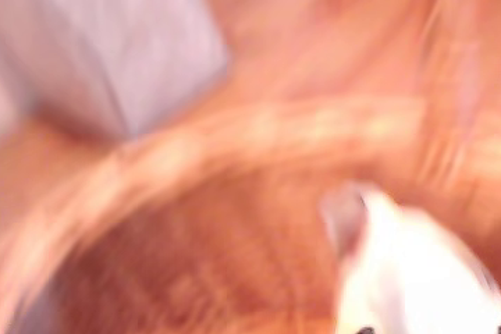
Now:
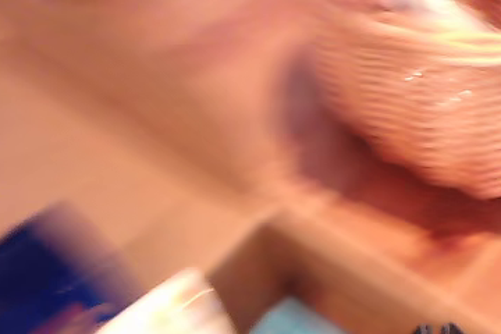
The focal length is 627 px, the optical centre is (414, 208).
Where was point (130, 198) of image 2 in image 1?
out of view
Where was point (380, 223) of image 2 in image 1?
out of view
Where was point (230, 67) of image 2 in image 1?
out of view
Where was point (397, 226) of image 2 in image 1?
out of view
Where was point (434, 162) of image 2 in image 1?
out of view
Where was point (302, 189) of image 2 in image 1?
out of view
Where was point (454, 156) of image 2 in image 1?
out of view
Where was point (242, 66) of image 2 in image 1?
out of view
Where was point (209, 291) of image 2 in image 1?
out of view
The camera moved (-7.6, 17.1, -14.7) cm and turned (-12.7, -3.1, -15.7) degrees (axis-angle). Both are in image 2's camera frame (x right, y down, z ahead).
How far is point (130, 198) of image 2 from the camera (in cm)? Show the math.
Match in image 1: out of view, so can't triangulate
Depth ~ 28.9 cm
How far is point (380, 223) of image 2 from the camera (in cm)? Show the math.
Match in image 1: out of view, so can't triangulate
Depth ~ 36.3 cm
